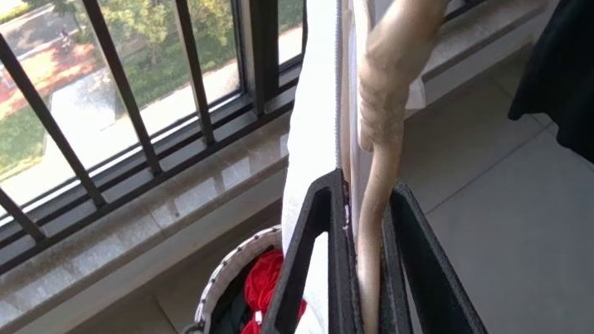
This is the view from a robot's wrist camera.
Prompt: Guess how far the laundry basket near <205, 303> is from the lens.
(A) 849 millimetres
(B) 291 millimetres
(C) 497 millimetres
Response: A

Prompt: Which of the surface at <581, 118> and the surface at <480, 125> is at the greater distance from the camera?
(A) the surface at <480, 125>
(B) the surface at <581, 118>
Response: A

Prompt: Who's closer to the camera, the surface at <495, 268> or the surface at <266, 106>?
(A) the surface at <266, 106>
(B) the surface at <495, 268>
Response: A

Prompt: What is the depth value of the surface at <79, 14>?
(A) 1108 millimetres
(B) 443 millimetres
(C) 280 millimetres
(D) 700 millimetres
Response: D

Prompt: Say how far the laundry basket near <205, 303> is from the surface at <480, 125>.
(A) 376 millimetres
(B) 900 millimetres
(C) 582 millimetres
Response: B

Prompt: How far into the scene is the surface at <2, 118>, counting from the camera?
(A) 731 millimetres
(B) 403 millimetres
Response: A

Prompt: depth from camera for the surface at <254, 27>
(A) 1498 millimetres
(B) 888 millimetres
(C) 527 millimetres
(D) 2525 millimetres
Response: B

Prompt: Work out how far the surface at <581, 118> is from the surface at <254, 27>.
(A) 291 millimetres
(B) 528 millimetres
(C) 1743 millimetres
(D) 959 millimetres
Response: B

